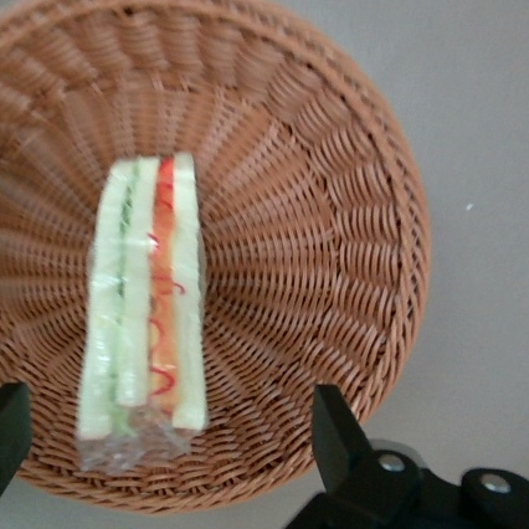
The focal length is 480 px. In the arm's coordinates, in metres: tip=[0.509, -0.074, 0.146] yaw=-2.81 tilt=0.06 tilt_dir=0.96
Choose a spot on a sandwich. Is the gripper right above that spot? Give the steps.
Sandwich: pixel (147, 293)
Going straight down, the gripper lands at: (183, 350)
Error right in the picture ≈ -0.017 m
Error up in the picture ≈ 0.019 m
Picture right, in the arm's axes = (cos(yaw), sin(yaw)) = (cos(-2.81), sin(-2.81)) = (-0.946, -0.326)
Picture up, in the arm's axes = (-sin(yaw), cos(yaw)) = (0.326, -0.946)
Move = error right · picture right + error up · picture up = -0.017 · (-0.946, -0.326) + 0.019 · (0.326, -0.946) = (0.022, -0.012) m
Goal = tip + move = (0.509, -0.074) + (0.022, -0.012) = (0.531, -0.086) m
Length of the move = √(0.022² + (-0.012)²) = 0.025 m
Lined up (within 0.02 m)? 0.025 ≥ 0.02, so no
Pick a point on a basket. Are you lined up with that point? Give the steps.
Basket: pixel (333, 244)
Going straight down, the gripper lands at: (183, 350)
Error right in the picture ≈ 0.081 m
Error up in the picture ≈ 0.022 m
Picture right, in the arm's axes = (cos(yaw), sin(yaw)) = (cos(-2.81), sin(-2.81)) = (-0.946, -0.326)
Picture up, in the arm's axes = (-sin(yaw), cos(yaw)) = (0.326, -0.946)
Move = error right · picture right + error up · picture up = 0.081 · (-0.946, -0.326) + 0.022 · (0.326, -0.946) = (-0.069, -0.047) m
Goal = tip + move = (0.509, -0.074) + (-0.069, -0.047) = (0.440, -0.121) m
Length of the move = √((-0.069)² + (-0.047)²) = 0.083 m
Lined up (within 0.02 m)? 0.083 ≥ 0.02, so no
